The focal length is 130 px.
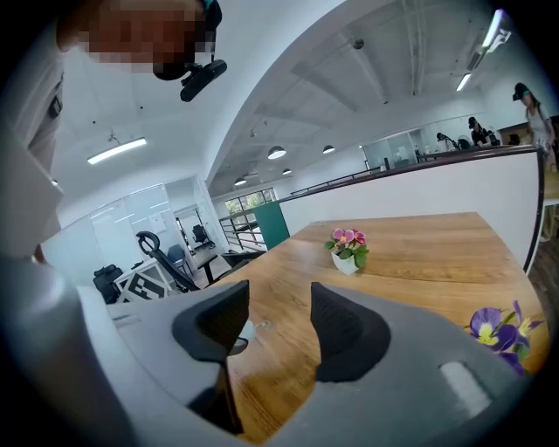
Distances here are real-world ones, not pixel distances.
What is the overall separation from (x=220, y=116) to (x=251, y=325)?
239.9 centimetres

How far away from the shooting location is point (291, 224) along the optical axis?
1230mm

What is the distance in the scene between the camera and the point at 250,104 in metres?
1.169

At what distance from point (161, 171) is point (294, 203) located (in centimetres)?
343.0

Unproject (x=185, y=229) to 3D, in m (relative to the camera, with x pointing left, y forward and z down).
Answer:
(3.739, 4.595, 0.419)

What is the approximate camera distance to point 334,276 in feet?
1.225

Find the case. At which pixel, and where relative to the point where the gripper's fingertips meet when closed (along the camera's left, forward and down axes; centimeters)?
(246, 332), offset (7.6, 15.9, 23.1)

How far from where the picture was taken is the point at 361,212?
2.338 ft

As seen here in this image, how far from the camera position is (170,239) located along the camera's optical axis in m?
2.636

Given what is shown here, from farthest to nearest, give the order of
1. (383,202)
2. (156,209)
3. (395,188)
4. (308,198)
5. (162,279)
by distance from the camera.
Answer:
(156,209), (162,279), (308,198), (383,202), (395,188)

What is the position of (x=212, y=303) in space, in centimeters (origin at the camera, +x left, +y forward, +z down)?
(3.6, 5.9, 4.5)

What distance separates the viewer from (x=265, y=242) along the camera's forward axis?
1.813 m

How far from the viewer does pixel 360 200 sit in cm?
69.0

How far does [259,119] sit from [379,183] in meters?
4.055

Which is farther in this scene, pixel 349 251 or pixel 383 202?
pixel 383 202

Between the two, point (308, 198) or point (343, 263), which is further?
point (308, 198)

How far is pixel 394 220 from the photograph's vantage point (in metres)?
0.544

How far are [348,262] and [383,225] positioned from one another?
1.265ft
